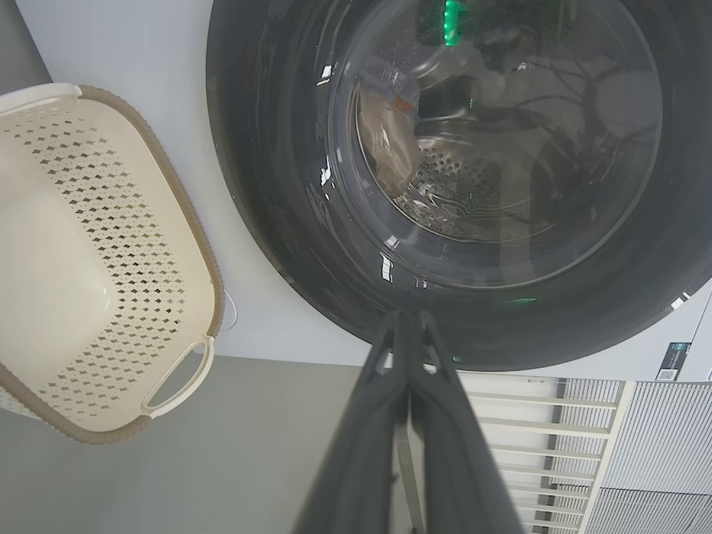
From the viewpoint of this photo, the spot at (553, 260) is 36.6 centimeters away.
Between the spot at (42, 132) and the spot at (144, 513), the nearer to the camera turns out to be the spot at (42, 132).
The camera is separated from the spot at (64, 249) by 47.9 centimeters.
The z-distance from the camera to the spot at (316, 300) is 42.8 centimeters.
